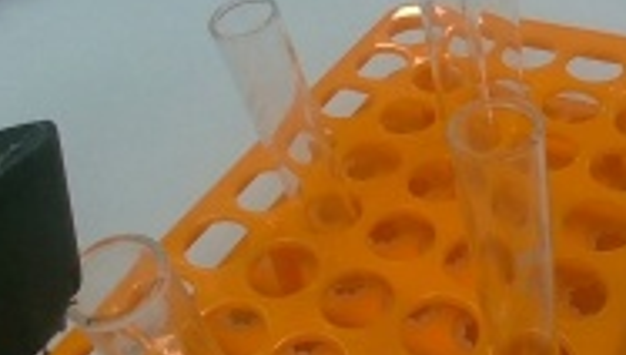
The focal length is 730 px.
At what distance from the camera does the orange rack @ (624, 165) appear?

194mm.

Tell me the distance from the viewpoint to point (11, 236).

78mm.

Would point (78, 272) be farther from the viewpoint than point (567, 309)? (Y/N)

N.

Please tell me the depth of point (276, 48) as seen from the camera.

154mm.

